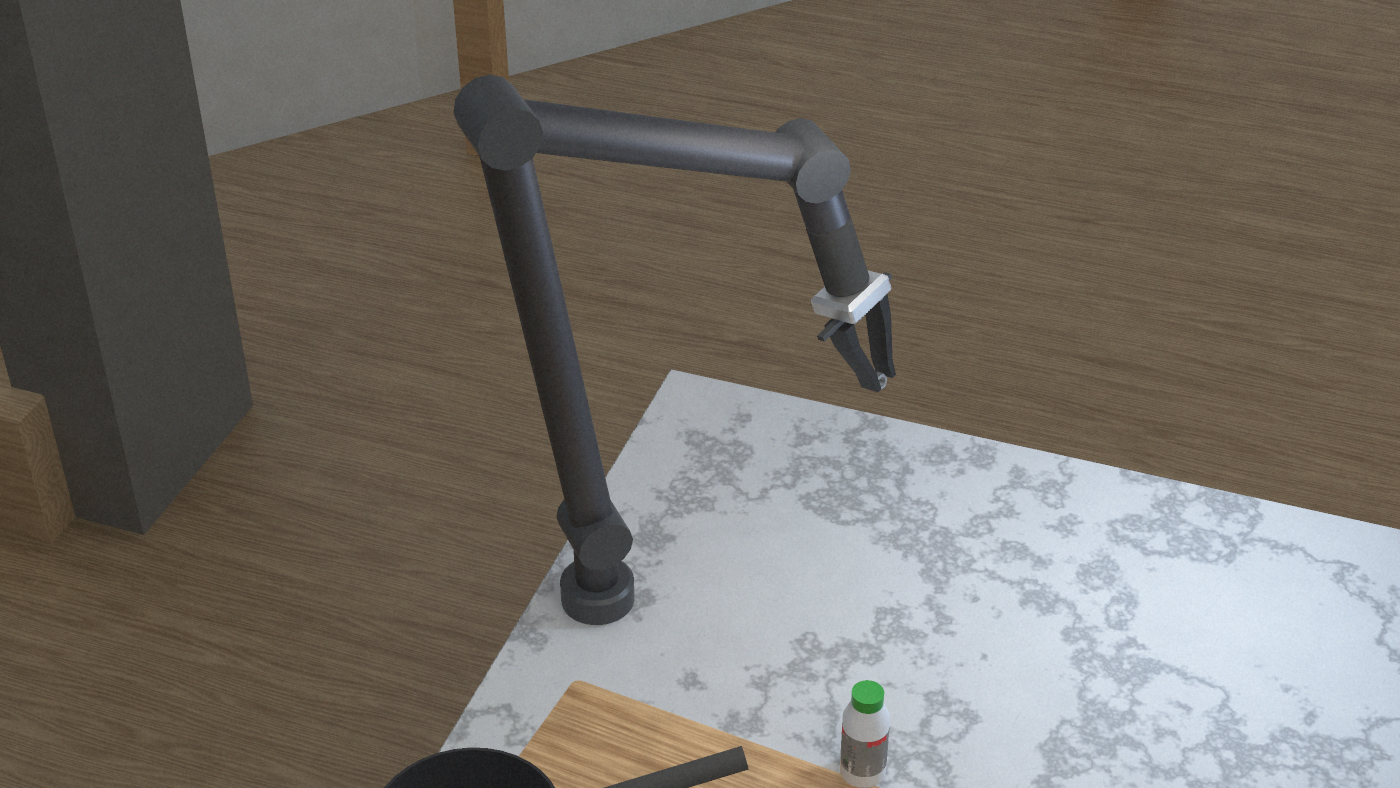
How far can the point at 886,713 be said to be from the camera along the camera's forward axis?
1910 millimetres

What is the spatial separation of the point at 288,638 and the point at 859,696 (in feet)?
4.71

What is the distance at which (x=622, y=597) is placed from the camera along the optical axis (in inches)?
82.87

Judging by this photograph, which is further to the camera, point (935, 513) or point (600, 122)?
point (935, 513)

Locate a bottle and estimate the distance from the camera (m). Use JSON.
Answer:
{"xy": [865, 736], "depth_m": 1.903}

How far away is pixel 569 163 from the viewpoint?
13.584ft

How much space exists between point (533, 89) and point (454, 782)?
2.68m

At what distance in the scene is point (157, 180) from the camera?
122.01 inches

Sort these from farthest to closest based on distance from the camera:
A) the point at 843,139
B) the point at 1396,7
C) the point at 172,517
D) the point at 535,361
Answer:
the point at 1396,7 → the point at 843,139 → the point at 172,517 → the point at 535,361

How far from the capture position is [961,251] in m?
3.89

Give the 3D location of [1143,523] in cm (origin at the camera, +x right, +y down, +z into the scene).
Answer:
(48.0, 14.0, 223.5)

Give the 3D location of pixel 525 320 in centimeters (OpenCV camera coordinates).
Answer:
(-15.8, -6.7, 187.7)

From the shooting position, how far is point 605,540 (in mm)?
2052

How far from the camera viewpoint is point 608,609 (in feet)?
6.90

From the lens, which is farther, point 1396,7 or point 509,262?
point 1396,7

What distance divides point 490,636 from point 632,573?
3.345 feet

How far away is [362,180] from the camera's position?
409.5 centimetres

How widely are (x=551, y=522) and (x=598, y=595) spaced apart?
1209 millimetres
